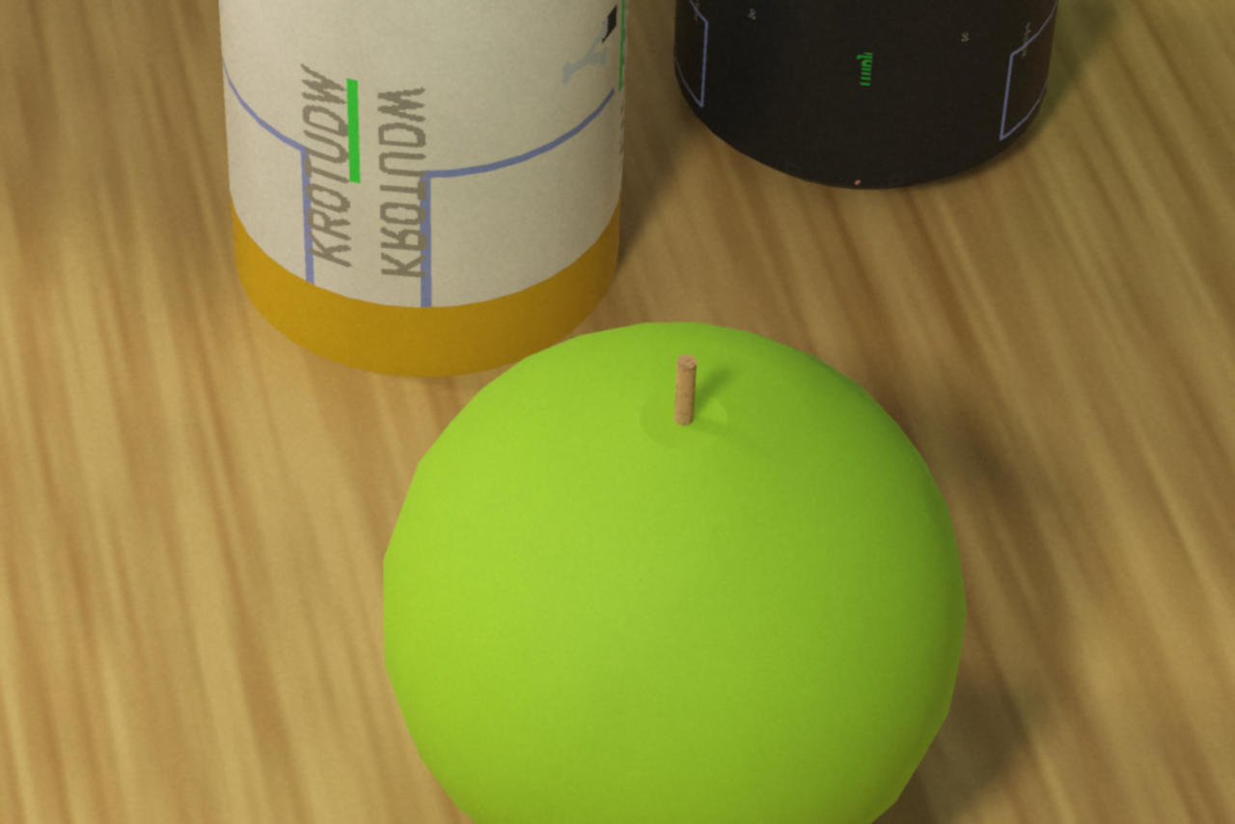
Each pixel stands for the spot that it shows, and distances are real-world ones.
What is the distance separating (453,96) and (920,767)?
0.12 metres

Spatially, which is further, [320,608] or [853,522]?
[320,608]

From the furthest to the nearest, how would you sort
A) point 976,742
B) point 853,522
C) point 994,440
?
1. point 994,440
2. point 976,742
3. point 853,522

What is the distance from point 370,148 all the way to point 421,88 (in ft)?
0.05

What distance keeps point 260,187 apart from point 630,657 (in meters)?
0.14

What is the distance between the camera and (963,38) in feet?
1.97

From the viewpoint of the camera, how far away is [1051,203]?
2.058ft

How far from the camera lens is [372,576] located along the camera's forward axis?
1.853ft

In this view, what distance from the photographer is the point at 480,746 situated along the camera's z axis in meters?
0.49

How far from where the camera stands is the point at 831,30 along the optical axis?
59.8 centimetres

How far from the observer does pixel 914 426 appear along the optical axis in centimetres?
59.0

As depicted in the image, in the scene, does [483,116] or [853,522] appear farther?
[483,116]

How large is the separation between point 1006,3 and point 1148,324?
5.5 centimetres

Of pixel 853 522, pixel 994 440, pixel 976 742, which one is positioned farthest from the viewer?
pixel 994 440

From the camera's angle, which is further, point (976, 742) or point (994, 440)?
point (994, 440)

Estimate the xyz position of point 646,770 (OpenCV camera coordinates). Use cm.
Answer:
(0.4, 4.5, 48.0)

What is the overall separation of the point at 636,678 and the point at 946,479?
0.12 meters

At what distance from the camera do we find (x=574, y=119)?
1.873 ft

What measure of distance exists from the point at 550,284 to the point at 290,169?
0.149 feet

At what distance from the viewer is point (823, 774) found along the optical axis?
1.593 feet

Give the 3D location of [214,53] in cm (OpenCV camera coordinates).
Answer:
(-6.8, -6.0, 64.8)

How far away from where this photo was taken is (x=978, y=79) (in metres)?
0.61

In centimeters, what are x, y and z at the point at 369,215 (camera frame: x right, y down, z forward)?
(-3.7, -2.9, 57.2)
